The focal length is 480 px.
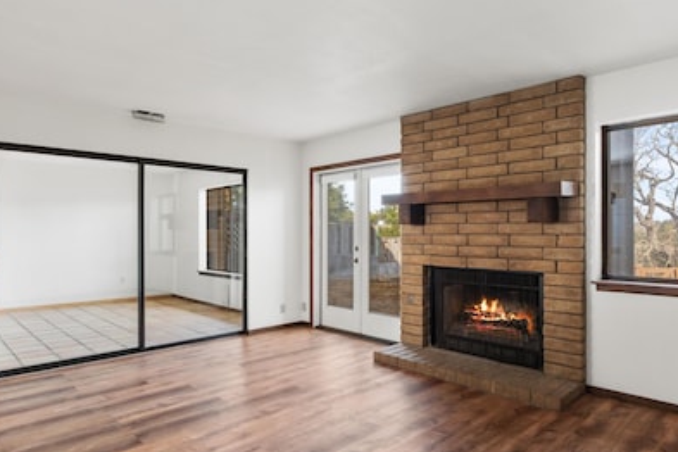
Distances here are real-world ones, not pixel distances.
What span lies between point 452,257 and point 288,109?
2.14m

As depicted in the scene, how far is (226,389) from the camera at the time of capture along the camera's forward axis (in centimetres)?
387

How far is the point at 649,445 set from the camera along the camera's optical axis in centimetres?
266

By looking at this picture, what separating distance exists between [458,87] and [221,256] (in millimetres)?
3575

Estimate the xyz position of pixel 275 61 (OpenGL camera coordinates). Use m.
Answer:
(-0.43, 1.15, -3.45)

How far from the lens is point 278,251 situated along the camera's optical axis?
246 inches

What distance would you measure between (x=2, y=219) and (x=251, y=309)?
2.79m

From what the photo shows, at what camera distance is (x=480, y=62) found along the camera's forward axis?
11.2ft

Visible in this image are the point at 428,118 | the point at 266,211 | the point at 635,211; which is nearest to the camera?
the point at 635,211

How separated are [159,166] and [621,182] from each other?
4426 millimetres

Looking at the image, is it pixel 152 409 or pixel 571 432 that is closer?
pixel 571 432

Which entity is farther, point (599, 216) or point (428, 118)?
point (428, 118)

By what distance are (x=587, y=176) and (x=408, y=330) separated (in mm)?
2281

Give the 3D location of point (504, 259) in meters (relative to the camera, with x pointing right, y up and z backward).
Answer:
(1.46, -0.30, -4.07)

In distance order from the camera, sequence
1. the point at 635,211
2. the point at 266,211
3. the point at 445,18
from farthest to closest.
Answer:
the point at 266,211 > the point at 635,211 > the point at 445,18

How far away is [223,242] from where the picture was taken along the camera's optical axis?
6.08m

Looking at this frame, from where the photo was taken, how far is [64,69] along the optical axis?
3724 mm

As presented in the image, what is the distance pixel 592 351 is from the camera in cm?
355

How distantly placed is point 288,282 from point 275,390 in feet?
8.60

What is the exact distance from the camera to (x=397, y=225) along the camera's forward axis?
210 inches

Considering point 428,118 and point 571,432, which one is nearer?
point 571,432

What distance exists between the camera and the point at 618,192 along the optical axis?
140 inches

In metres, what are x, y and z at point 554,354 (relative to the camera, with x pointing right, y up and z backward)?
(1.75, -1.04, -3.71)
